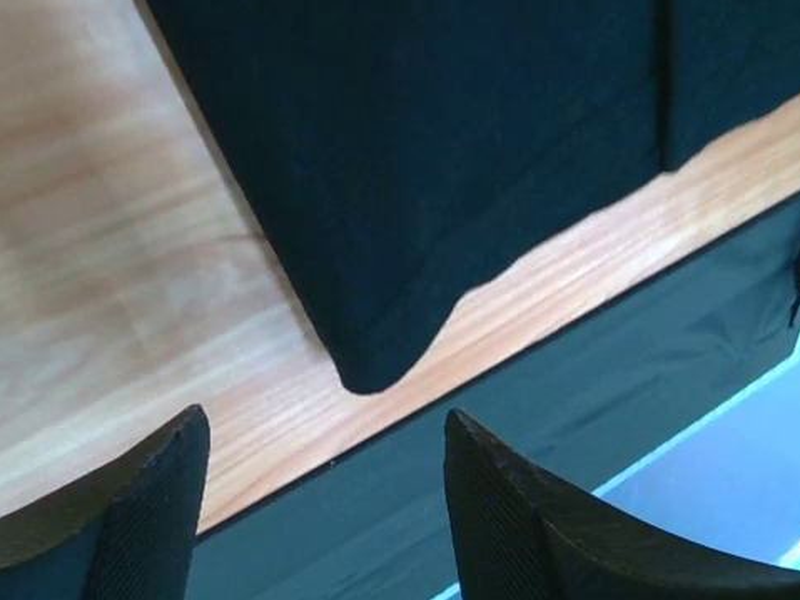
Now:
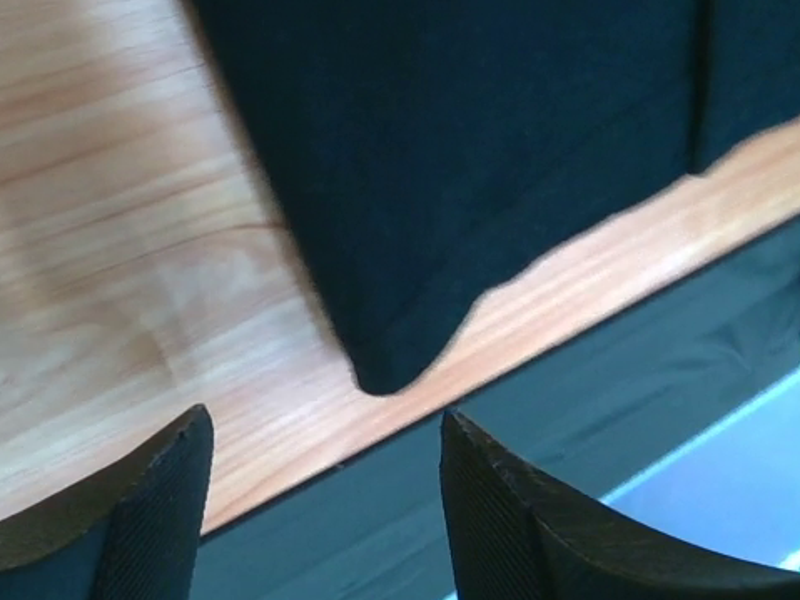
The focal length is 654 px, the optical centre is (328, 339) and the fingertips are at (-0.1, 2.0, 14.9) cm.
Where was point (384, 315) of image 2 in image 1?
[365, 316]
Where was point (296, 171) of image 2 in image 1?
[273, 186]
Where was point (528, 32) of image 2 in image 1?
[492, 46]
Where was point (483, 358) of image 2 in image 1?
[468, 355]
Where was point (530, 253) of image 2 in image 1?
[509, 254]
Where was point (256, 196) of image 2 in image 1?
[237, 209]
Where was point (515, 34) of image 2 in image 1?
[479, 49]
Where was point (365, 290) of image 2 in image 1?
[346, 295]
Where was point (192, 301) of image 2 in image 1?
[184, 309]
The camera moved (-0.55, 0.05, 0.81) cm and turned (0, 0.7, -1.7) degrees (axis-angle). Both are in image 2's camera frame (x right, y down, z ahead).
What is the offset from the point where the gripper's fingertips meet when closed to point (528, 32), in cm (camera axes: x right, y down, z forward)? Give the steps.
Same point in image 1: (492, 46)
Lens distortion: small
Corrected for the turn = (492, 46) rotated by (0, -0.7, 1.7) degrees = (492, 52)
Disparity in x = 492 - 528 = -36 px
Pixels from centre = 492 - 328 = 164 px
Depth = (focal length · move right - pixels from centre · move ahead) / disparity = (654 · (-0.55) - 164 · 0.81) / (-36) = (-359.7 - 132.84) / (-36) = -492.54 / (-36) = 13.7 cm
Right of the camera = (x - centre x) · depth / focal length = (528 - 328) · 13.7 / 654 = 4.2 cm
Down from the camera = (y - centre y) · depth / focal length = (32 - 339) · 13.7 / 654 = -6.4 cm
Offset = (right, down, depth) - fingertips = (4.2, -6.4, 13.7) - (-0.1, 2.0, 14.9) = (4.3, -8.4, -1.2) cm
Is that point where the fingertips would close? no
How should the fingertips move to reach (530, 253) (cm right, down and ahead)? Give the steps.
Same point in image 1: (509, 254)
Lens distortion: small
Corrected for the turn = (509, 254) rotated by (0, -0.7, 1.7) degrees = (503, 260)
Disparity in x = 503 - 530 = -27 px
Pixels from centre = 503 - 328 = 175 px
Depth = (focal length · move right - pixels from centre · move ahead) / disparity = (654 · (-0.55) - 175 · 0.81) / (-27) = (-359.7 - 141.75) / (-27) = -501.45 / (-27) = 18.6 cm
Right of the camera = (x - centre x) · depth / focal length = (530 - 328) · 18.6 / 654 = 5.7 cm
Down from the camera = (y - centre y) · depth / focal length = (253 - 339) · 18.6 / 654 = -2.4 cm
Offset = (right, down, depth) - fingertips = (5.7, -2.4, 18.6) - (-0.1, 2.0, 14.9) = (5.8, -4.4, 3.7) cm
Is that point where the fingertips would close? no
